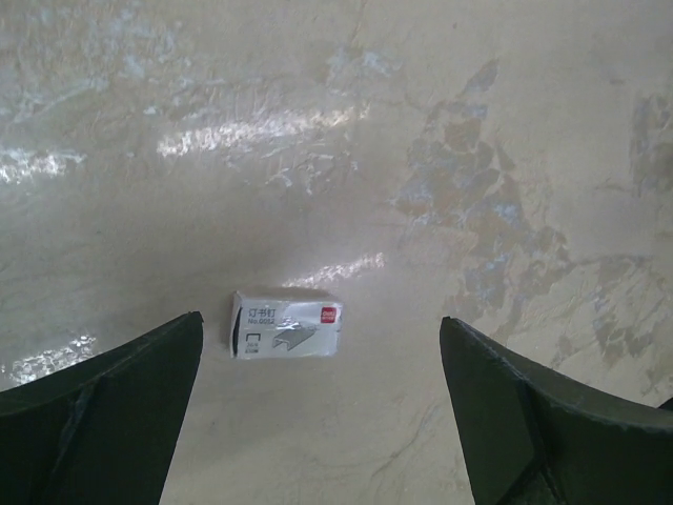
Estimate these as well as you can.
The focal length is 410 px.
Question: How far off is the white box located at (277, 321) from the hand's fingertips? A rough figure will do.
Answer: 0.06 m.

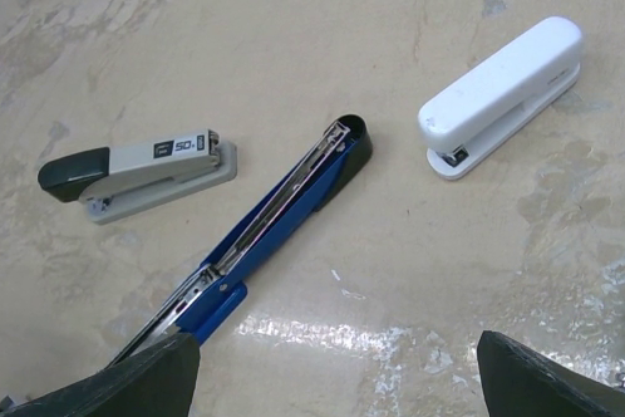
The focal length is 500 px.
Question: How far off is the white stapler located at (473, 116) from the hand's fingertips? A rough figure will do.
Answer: 0.18 m.

